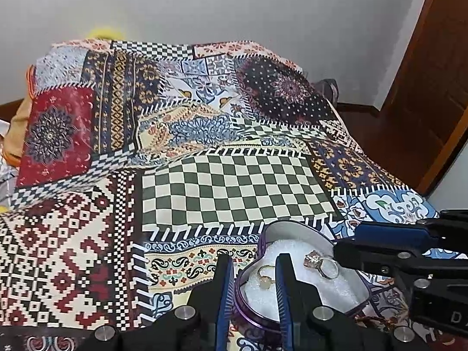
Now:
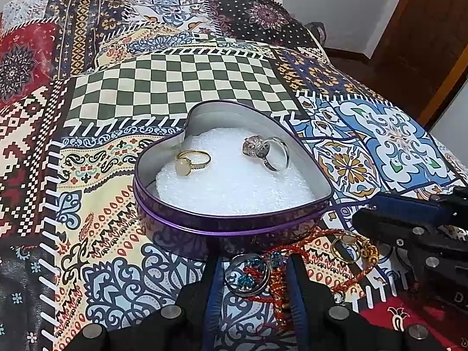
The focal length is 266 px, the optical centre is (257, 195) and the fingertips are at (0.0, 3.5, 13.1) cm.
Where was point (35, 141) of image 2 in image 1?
[112, 238]
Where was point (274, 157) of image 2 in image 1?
[327, 268]
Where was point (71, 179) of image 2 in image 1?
[160, 282]
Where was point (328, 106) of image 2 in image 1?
[357, 201]
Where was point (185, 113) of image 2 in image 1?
[247, 222]
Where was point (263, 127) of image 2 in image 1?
[313, 239]
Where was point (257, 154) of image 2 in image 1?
[314, 267]
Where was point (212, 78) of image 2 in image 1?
[263, 182]
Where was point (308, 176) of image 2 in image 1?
[351, 283]
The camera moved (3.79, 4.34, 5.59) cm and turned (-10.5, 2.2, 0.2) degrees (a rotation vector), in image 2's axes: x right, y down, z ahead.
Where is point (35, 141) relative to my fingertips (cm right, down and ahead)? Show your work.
In image 1: (112, 238)
Lens distortion: too large to triangulate
Depth ≈ 15.1 cm
Right of the camera ≈ -17.3 cm
Down from the camera ≈ -4.3 cm
From the fingertips = (right, down, depth) - fingertips = (-17.3, -4.3, 15.1) - (0.0, 3.5, 13.1) = (-17.3, -7.8, 2.0) cm
Is that point where the fingertips would close? no
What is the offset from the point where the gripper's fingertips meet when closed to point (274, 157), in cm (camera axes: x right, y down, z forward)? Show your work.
In image 1: (327, 268)
Lens distortion: too large to triangulate
Depth ≈ 15.7 cm
Right of the camera = (x - centre x) × depth / focal length = (274 - 257) × 15.7 / 266 = 1.0 cm
Down from the camera = (y - centre y) × depth / focal length = (157 - 195) × 15.7 / 266 = -2.2 cm
From the fingertips = (right, down, depth) - fingertips = (1.0, -2.2, 15.7) - (0.0, 3.5, 13.1) = (1.0, -5.7, 2.6) cm
Is that point where the fingertips would close? no
